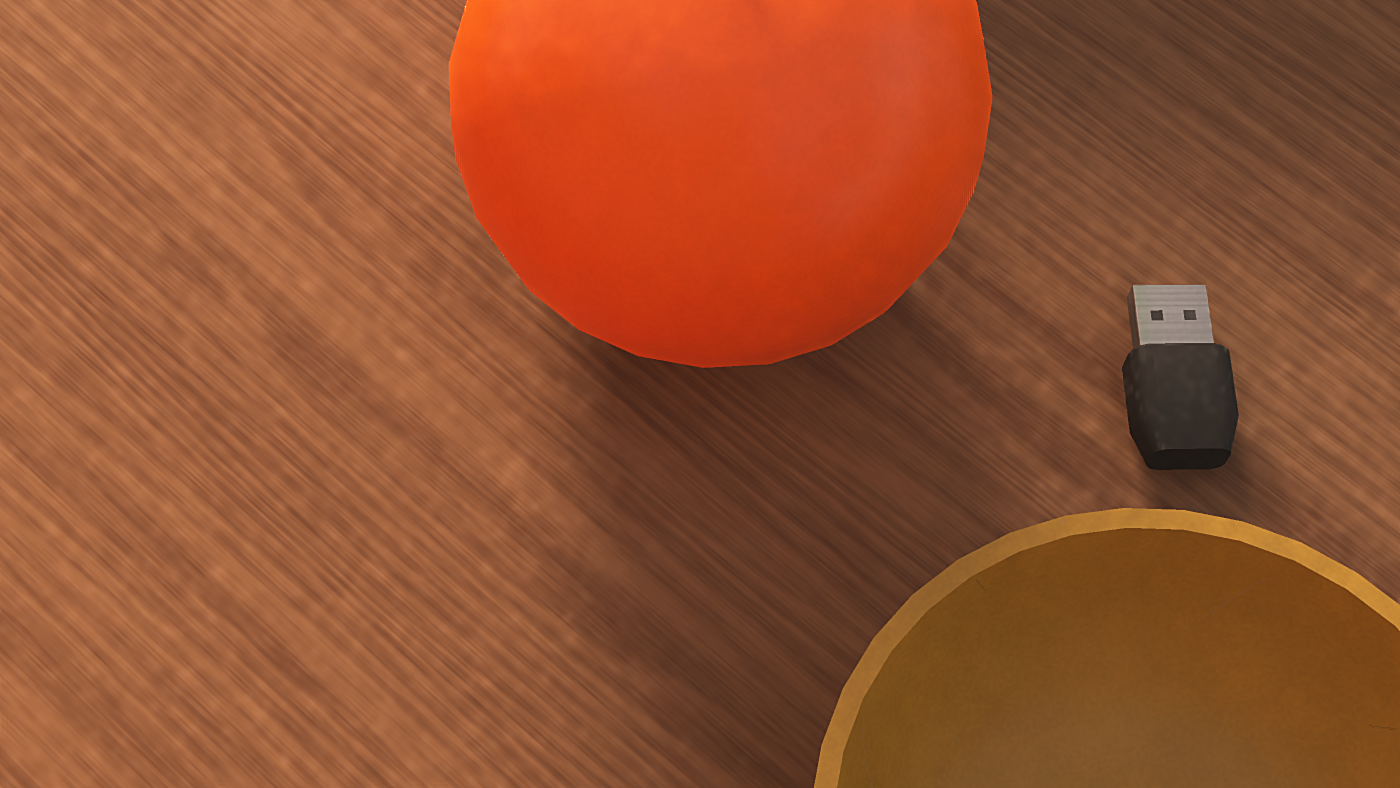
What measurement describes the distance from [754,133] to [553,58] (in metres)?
0.030

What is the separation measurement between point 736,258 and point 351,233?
0.087m

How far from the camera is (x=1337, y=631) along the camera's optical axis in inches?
12.16

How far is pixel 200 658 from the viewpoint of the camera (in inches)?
12.83

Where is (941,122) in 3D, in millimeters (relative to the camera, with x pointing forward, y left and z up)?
(303, -33, 38)

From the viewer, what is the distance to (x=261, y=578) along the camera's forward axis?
0.332 m

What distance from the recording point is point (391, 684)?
325mm

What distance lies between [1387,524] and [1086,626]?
0.058m

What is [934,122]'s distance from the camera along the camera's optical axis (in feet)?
0.989

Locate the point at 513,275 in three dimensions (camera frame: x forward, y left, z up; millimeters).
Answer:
(356, 30, 19)

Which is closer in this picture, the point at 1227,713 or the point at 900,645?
the point at 900,645

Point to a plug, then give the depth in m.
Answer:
[1178,380], 0.340 m

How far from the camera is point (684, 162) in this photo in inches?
11.46

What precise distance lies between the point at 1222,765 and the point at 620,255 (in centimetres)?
11.5

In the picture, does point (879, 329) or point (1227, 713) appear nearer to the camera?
point (1227, 713)

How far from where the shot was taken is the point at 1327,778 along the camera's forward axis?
315 mm

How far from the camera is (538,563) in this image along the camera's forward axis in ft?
1.096

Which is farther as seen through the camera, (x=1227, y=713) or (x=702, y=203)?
(x=1227, y=713)
